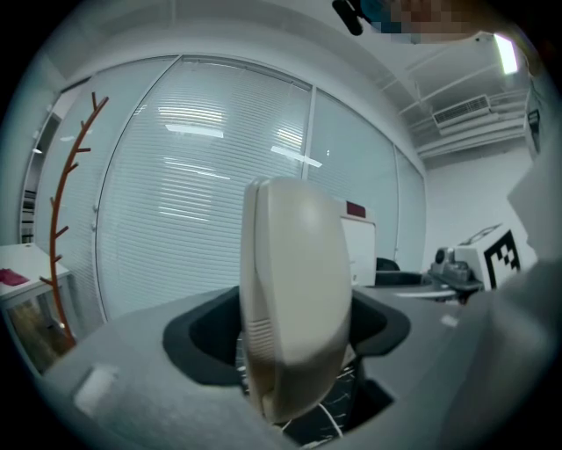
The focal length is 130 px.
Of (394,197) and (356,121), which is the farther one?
(394,197)

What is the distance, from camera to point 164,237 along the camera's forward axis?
0.496m

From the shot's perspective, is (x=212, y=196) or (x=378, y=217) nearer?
(x=212, y=196)

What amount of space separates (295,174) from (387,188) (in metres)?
0.948

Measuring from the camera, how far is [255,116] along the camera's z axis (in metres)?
0.638

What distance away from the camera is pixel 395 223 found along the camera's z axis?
1.055m

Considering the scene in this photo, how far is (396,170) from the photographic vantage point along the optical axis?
1.099m

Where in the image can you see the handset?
[293,290]

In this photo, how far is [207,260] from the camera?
0.569 m

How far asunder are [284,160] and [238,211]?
375 millimetres

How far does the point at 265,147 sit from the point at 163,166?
53.3 cm

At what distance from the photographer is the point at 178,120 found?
492mm

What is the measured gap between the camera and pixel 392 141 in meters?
1.107

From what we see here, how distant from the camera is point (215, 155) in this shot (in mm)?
576

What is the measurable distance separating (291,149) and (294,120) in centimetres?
22.8

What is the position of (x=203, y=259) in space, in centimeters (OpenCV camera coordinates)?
(-37.4, 16.9, 56.2)

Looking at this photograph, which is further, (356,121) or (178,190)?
(356,121)

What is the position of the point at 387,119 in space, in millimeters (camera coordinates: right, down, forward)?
(1301, -1289, 1122)
